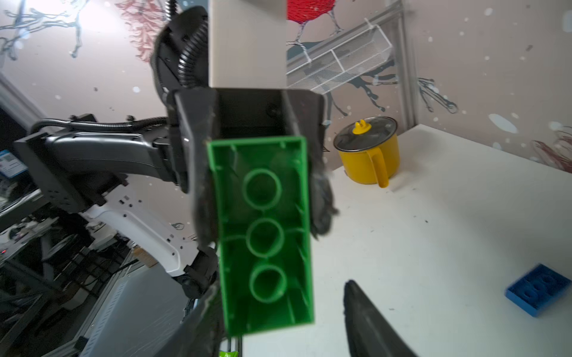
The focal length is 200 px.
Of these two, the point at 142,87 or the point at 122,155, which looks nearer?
the point at 122,155

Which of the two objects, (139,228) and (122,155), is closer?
(122,155)

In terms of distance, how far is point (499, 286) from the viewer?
11.98 inches

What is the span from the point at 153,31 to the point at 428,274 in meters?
0.799

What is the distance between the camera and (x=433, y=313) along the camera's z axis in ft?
1.034

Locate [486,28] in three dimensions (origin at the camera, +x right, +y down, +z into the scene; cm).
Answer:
(43.7, -29.7, 43.2)

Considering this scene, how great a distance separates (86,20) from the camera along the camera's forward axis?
1.588 feet

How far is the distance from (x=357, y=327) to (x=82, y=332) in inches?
38.53

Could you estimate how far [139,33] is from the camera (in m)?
0.512

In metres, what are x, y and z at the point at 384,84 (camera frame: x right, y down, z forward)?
(0.341, -0.295, 0.686)

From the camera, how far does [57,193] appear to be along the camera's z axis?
0.286 m

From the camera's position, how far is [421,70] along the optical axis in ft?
2.063

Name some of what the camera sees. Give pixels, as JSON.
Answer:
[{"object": "long green brick", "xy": [264, 234]}]

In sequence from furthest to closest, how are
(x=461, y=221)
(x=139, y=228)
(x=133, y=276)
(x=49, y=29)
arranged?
(x=133, y=276) → (x=49, y=29) → (x=461, y=221) → (x=139, y=228)

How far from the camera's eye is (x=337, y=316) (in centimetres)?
36.8

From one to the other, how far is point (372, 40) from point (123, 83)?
70.3 cm

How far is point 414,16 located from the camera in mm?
568

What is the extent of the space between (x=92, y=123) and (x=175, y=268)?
11.00 inches
